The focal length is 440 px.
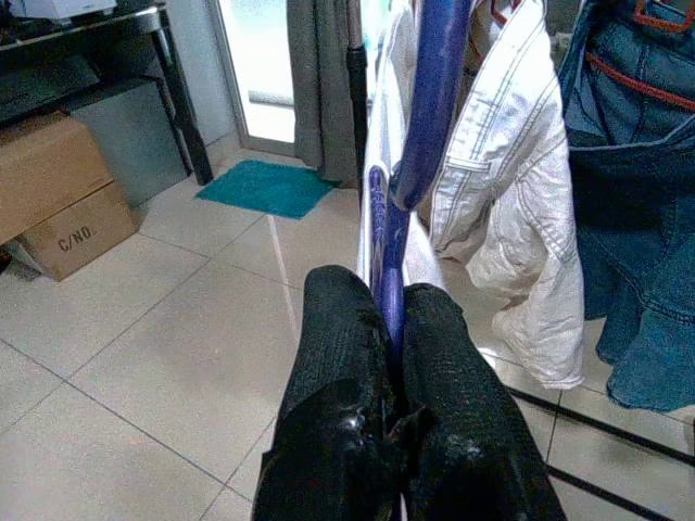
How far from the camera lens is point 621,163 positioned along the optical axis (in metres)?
0.43

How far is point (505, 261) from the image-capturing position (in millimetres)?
543

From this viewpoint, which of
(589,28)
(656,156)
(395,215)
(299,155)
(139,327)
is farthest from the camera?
(299,155)

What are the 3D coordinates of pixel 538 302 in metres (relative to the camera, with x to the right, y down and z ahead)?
(0.220, 0.055, 0.512)

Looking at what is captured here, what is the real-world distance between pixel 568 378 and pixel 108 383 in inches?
40.51

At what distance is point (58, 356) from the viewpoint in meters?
1.16

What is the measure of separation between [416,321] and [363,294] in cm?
1.1

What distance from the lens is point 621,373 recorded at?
469 mm

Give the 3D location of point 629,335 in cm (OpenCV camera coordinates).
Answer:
(32.7, 9.5, 51.3)

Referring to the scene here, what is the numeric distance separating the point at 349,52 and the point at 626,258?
44.9 cm

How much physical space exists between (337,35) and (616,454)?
129.3 centimetres

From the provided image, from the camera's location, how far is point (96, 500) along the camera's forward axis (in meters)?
0.87

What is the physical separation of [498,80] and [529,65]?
0.098 feet

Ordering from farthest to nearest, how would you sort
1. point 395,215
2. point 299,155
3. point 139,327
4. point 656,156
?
point 299,155, point 139,327, point 656,156, point 395,215

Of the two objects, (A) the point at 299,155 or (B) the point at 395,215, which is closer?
(B) the point at 395,215

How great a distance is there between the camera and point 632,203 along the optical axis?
1.569 feet

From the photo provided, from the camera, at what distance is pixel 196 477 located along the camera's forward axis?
2.933 feet

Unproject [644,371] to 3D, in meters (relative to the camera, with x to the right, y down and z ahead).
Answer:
(0.305, 0.121, 0.454)

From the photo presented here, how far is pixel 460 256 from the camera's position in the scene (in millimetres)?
660

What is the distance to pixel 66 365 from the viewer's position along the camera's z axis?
113.1 cm

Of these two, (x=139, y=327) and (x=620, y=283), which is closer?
(x=620, y=283)

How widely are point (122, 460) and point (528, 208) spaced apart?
0.95 metres

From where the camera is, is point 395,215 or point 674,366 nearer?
point 395,215
